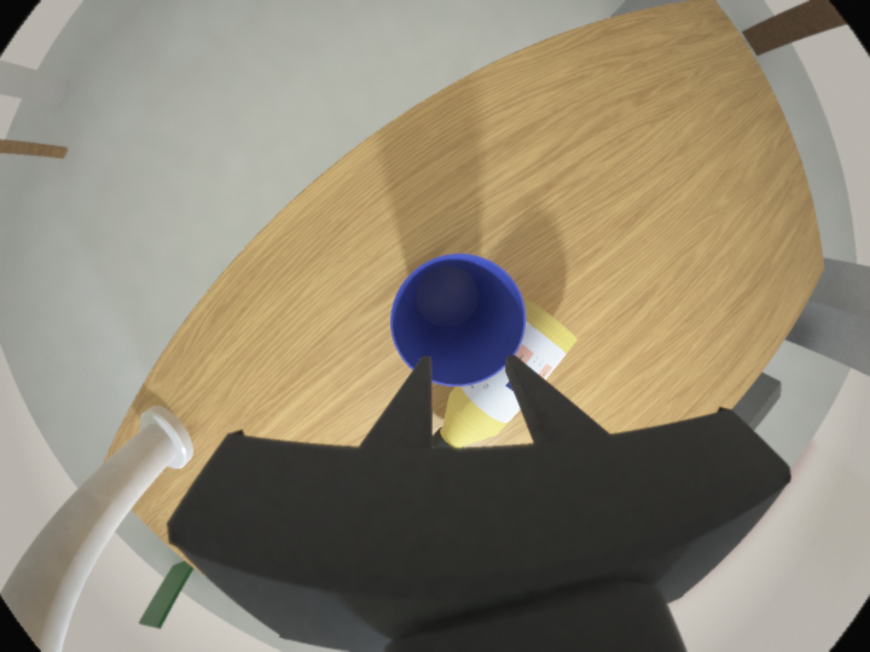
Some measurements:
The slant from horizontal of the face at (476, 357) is 84 degrees.
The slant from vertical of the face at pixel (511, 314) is 5 degrees.
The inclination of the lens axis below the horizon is 76 degrees.
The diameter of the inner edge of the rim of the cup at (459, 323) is 76 mm.
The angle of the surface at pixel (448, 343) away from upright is 8 degrees.
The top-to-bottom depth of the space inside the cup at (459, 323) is 96 mm.
